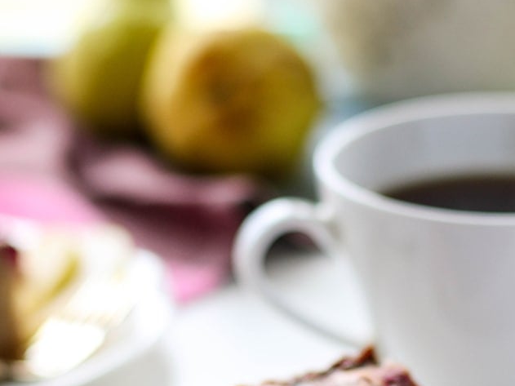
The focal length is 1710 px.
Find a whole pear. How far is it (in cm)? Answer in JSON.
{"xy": [229, 99], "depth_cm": 59.9}
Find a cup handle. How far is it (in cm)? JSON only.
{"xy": [264, 241], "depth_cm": 49.1}
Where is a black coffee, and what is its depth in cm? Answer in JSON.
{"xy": [501, 193], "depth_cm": 48.5}
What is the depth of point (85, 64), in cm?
66.6
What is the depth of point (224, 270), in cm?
57.0
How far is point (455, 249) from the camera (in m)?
0.435
